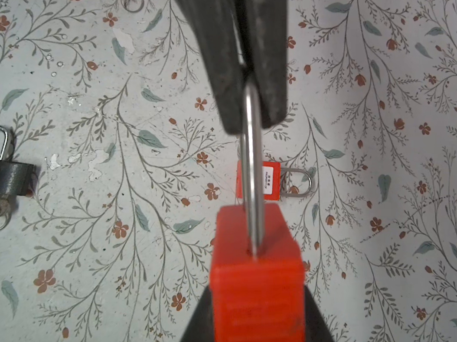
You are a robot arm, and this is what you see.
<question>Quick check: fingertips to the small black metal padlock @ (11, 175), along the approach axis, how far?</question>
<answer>16.3 cm from the fingertips.</answer>
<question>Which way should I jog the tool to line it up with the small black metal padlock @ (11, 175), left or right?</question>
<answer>It's left for the small black metal padlock @ (11, 175).</answer>
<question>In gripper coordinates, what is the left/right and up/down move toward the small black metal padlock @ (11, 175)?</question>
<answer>The sideways and vertical offset from the gripper's axis to the small black metal padlock @ (11, 175) is 22.4 cm to the left and 6.5 cm down.</answer>
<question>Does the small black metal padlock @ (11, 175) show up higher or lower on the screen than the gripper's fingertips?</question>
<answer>In the photo, the small black metal padlock @ (11, 175) appears higher than the gripper's fingertips.</answer>
